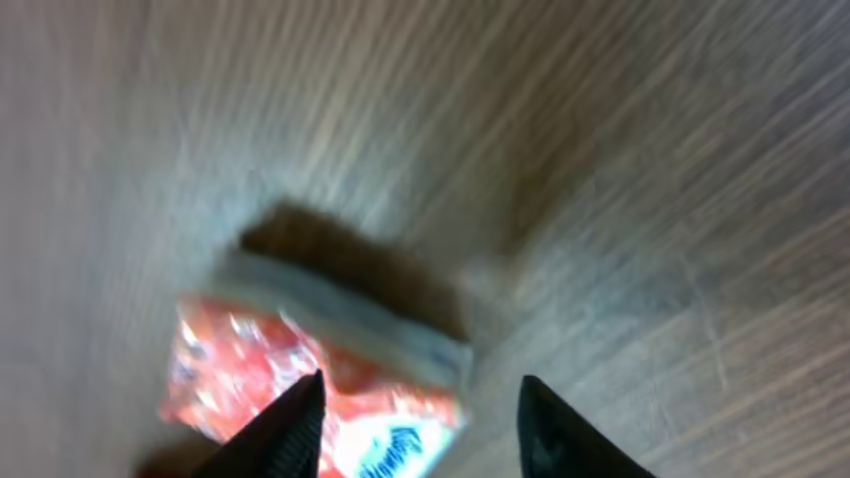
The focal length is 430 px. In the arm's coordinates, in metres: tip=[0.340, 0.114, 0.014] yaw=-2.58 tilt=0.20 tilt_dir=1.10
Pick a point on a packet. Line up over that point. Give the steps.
Packet: at (266, 365)
Where the gripper would land: (437, 316)
Error right in the picture ≈ -0.044 m
Error up in the picture ≈ -0.011 m
Picture right, in the arm's axes = (cos(yaw), sin(yaw)) = (cos(-2.58), sin(-2.58)) = (-0.846, -0.533)
Picture up, in the arm's axes = (-sin(yaw), cos(yaw)) = (0.533, -0.846)
Move = error right * picture right + error up * picture up = -0.044 * (-0.846, -0.533) + (-0.011) * (0.533, -0.846) = (0.031, 0.033) m
New position = tip + move = (0.340, 0.114) + (0.031, 0.033) = (0.371, 0.147) m
Length of the move = sqrt(0.031^2 + 0.033^2) = 0.045 m
Lined up to begin with (within 0.02 m)? 0.045 >= 0.02, so no
